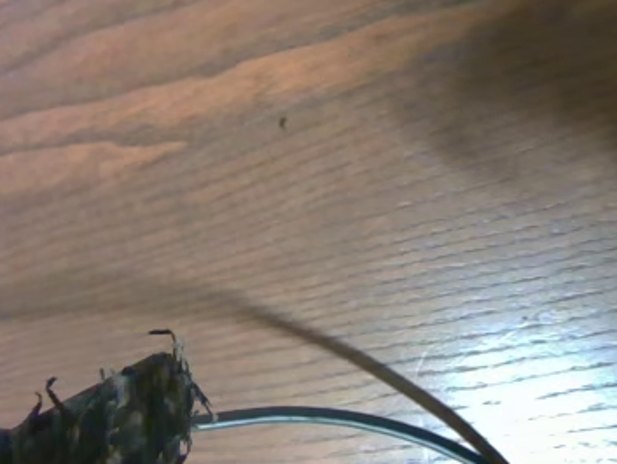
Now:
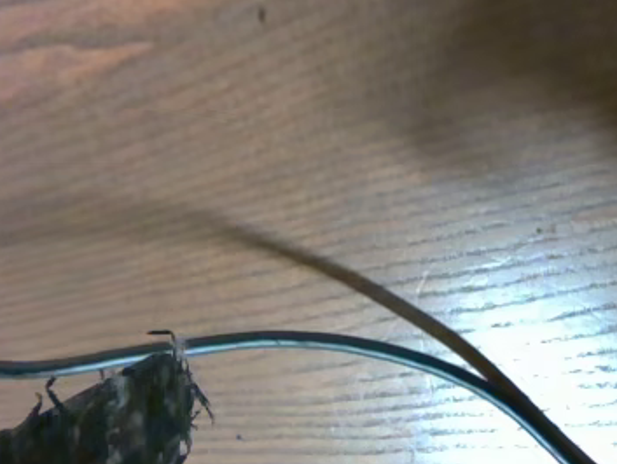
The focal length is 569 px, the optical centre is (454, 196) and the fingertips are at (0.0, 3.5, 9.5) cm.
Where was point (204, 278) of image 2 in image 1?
[222, 353]
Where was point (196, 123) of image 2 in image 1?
[221, 213]
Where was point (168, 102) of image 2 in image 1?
[197, 194]
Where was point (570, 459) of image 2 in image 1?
out of view
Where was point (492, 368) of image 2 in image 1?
[483, 443]
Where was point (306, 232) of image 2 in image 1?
[317, 313]
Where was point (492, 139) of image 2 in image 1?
[483, 235]
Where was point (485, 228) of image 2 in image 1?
[477, 314]
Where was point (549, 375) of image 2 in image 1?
[536, 450]
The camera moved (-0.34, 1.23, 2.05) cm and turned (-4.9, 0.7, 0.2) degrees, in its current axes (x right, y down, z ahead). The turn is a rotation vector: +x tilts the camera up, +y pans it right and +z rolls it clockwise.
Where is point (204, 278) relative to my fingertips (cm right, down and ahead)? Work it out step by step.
Match in image 1: (222, 353)
Lens distortion: small, but there's too little parallax to triangulate reliably
Depth ≈ 18.5 cm
Right of the camera = (x - centre x) · depth / focal length = (204 - 454) · 18.5 / 569 = -8.1 cm
Down from the camera = (y - centre y) · depth / focal length = (278 - 196) · 18.5 / 569 = 2.7 cm
From the fingertips = (right, down, depth) - fingertips = (-8.1, 2.7, 18.5) - (0.0, 3.5, 9.5) = (-8.1, -0.8, 9.0) cm
Would the fingertips close on that exact spot? no
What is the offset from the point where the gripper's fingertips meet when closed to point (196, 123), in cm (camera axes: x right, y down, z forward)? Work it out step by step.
Match in image 1: (221, 213)
Lens distortion: small
Without the rotation = (221, 213) rotated by (4.9, -0.7, -0.2) degrees = (213, 165)
Parallax in y = 165 - 123 = 42 px
Pixels from centre = 165 - 196 = -31 px
Depth = (focal length · move down - pixels from centre · move ahead) / parallax = (569 · 1.23 - (-31) · 2.05) / 42 = (699.87 - (-63.55)) / 42 = 763.42 / 42 = 18.2 cm
Right of the camera = (x - centre x) · depth / focal length = (196 - 454) · 18.2 / 569 = -8.3 cm
Down from the camera = (y - centre y) · depth / focal length = (123 - 196) · 18.2 / 569 = -2.3 cm
From the fingertips = (right, down, depth) - fingertips = (-8.3, -2.3, 18.2) - (0.0, 3.5, 9.5) = (-8.3, -5.8, 8.7) cm
Would the fingertips close on that exact spot? no
